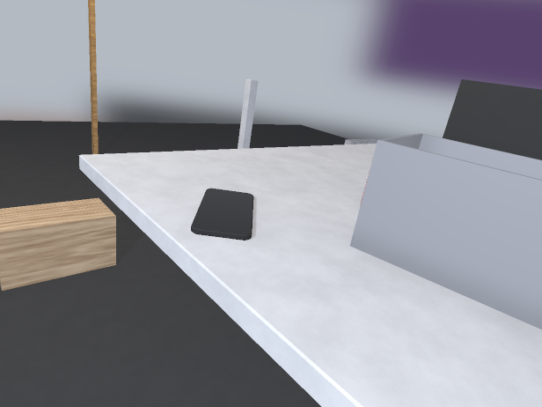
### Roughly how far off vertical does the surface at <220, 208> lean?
90 degrees

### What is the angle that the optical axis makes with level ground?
20 degrees

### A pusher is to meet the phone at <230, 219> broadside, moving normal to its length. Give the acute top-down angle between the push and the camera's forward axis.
88 degrees

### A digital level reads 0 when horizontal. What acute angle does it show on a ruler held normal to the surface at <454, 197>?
0 degrees

